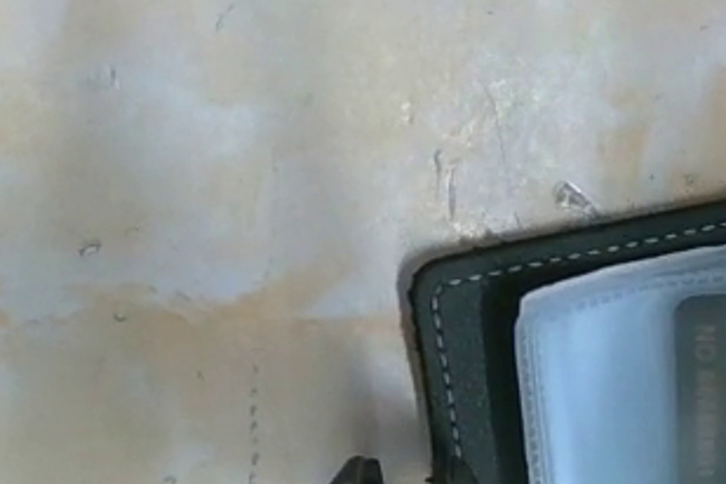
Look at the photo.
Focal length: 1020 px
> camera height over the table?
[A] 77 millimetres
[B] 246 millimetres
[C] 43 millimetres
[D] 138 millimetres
[D] 138 millimetres
